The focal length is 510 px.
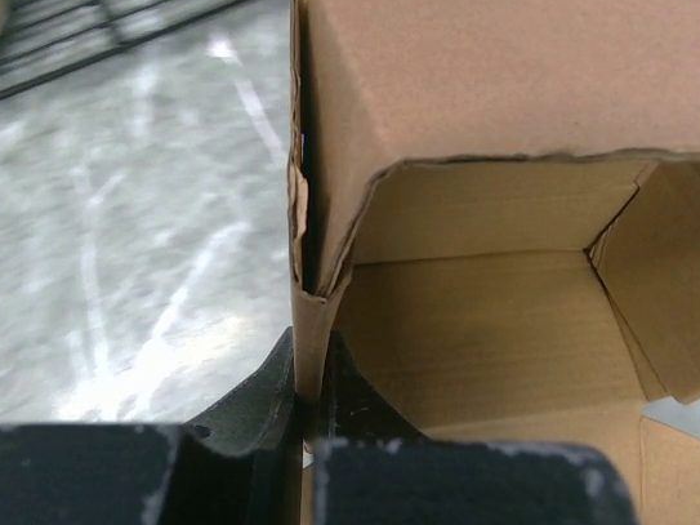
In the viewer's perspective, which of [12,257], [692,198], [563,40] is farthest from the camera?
[12,257]

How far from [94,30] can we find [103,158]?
0.264 feet

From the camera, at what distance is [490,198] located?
16.1 cm

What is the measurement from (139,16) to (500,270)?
269 millimetres

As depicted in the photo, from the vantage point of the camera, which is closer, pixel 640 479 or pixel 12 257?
pixel 640 479

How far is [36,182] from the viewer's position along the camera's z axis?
286mm

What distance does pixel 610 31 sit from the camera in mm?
84

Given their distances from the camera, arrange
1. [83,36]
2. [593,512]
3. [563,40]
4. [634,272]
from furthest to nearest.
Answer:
[83,36], [634,272], [563,40], [593,512]

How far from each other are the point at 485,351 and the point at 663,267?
5.9 centimetres

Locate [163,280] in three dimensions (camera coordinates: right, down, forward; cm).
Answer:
(-10.6, 1.0, 28.2)

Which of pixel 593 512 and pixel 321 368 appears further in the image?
pixel 321 368

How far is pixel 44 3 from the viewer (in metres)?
0.302

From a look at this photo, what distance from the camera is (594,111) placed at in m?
0.074

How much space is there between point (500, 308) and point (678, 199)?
61 mm

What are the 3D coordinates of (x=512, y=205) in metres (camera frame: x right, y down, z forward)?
(0.052, -0.018, 0.165)

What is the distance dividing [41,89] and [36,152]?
3.9 cm

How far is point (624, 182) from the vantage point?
15.6 centimetres

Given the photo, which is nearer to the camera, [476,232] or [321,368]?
[321,368]

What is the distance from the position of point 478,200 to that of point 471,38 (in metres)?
0.084

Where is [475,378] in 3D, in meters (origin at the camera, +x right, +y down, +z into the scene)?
(0.041, 0.038, 0.164)

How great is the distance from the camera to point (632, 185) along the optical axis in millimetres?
156

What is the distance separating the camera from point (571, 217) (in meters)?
0.171

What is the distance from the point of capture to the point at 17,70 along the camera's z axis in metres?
0.294
